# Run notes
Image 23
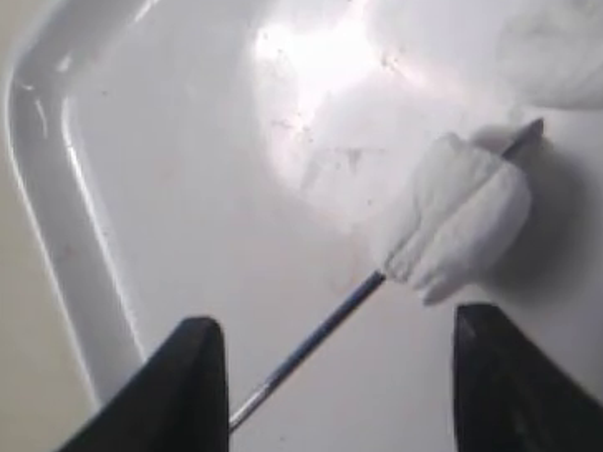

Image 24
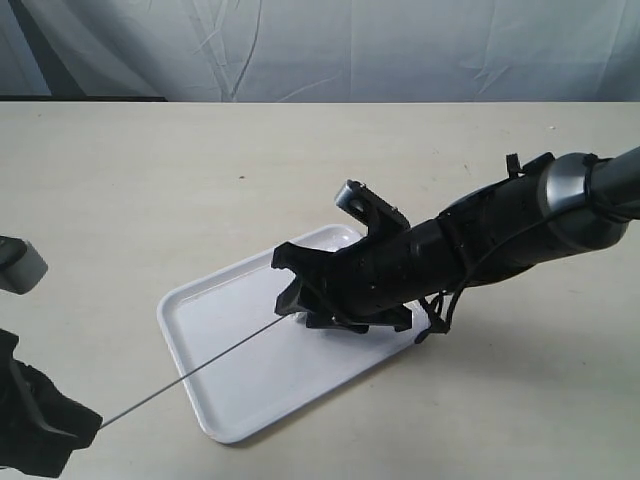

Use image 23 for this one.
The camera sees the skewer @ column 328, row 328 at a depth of 17.6 centimetres.
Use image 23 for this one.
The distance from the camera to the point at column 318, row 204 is 17.1 centimetres.
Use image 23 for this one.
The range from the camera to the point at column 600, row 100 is 12.4 centimetres.
